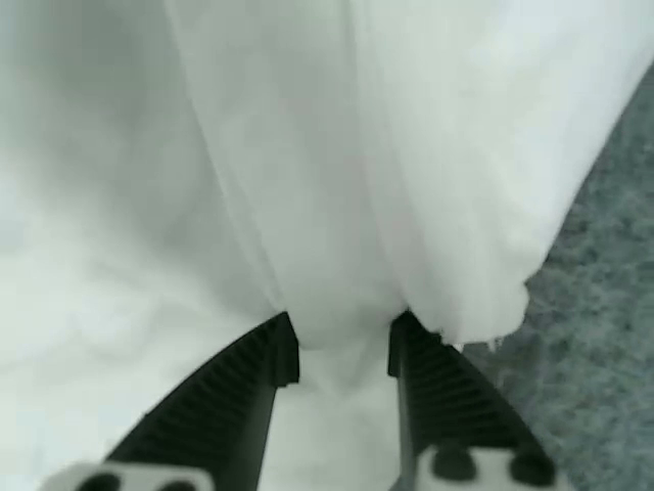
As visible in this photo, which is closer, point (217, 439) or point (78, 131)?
point (217, 439)

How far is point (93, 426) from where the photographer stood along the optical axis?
0.164 m

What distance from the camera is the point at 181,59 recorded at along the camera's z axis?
130 millimetres

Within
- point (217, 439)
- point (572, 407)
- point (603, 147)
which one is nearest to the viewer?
point (217, 439)

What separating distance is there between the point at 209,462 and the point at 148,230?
7.8 cm

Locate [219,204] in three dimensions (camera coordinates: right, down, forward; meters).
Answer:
(-0.033, -0.013, 0.142)

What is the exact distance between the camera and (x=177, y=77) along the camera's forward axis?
0.433ft

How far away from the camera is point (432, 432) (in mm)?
100

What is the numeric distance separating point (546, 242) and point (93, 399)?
0.518 feet

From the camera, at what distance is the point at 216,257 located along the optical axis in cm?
14.8

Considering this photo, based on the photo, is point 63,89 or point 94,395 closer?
point 63,89

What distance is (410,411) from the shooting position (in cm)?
10.7

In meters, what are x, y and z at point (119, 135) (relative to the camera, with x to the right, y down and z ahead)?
(-0.061, -0.033, 0.138)

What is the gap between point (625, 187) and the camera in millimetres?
121

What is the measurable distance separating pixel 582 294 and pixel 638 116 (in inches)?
1.95

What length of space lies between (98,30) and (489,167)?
0.115 meters

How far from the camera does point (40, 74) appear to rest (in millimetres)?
129
